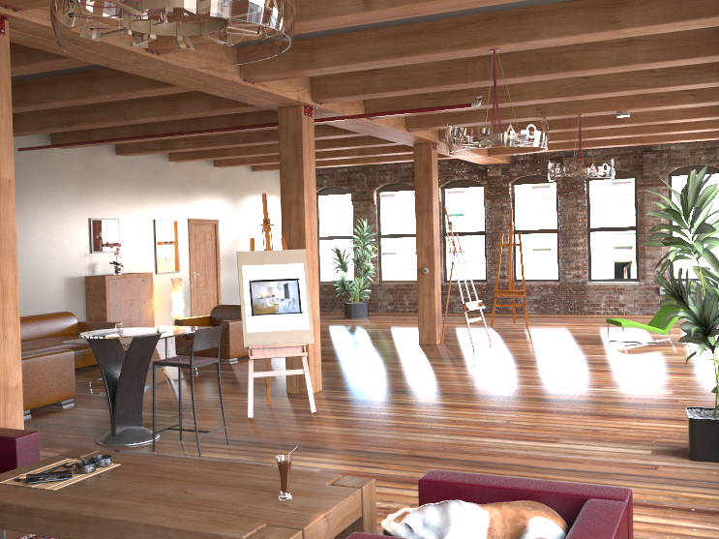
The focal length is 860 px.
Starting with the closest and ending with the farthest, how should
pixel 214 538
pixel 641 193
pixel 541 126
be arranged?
pixel 214 538, pixel 541 126, pixel 641 193

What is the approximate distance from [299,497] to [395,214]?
15.3 m

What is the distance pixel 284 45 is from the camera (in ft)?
9.86

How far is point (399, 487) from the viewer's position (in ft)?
18.7

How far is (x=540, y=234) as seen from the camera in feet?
57.4

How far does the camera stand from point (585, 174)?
1053cm

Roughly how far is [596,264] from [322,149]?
6431 mm

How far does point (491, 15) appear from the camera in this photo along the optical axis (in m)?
6.75

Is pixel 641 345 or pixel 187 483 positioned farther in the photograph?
pixel 641 345

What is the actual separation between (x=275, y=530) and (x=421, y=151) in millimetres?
10387

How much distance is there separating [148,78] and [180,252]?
749 cm

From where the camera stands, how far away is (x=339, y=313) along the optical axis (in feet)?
62.7

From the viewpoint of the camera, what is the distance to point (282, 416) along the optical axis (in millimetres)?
8052

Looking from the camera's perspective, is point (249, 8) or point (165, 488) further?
point (165, 488)

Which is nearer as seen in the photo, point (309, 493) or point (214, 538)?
point (214, 538)

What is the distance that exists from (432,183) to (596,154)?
516 centimetres

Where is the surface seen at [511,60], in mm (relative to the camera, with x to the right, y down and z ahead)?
(1430, -1974, 8175)

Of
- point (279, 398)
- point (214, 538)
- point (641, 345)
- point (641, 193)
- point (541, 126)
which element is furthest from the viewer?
point (641, 193)

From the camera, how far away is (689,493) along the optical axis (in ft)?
18.0

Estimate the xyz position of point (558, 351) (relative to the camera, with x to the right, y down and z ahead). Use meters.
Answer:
(2.77, 1.15, 12.15)

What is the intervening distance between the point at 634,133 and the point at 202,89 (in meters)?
7.89

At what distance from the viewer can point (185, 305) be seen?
50.5ft

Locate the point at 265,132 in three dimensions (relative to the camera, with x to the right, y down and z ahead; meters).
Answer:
(-1.38, -2.02, 12.53)
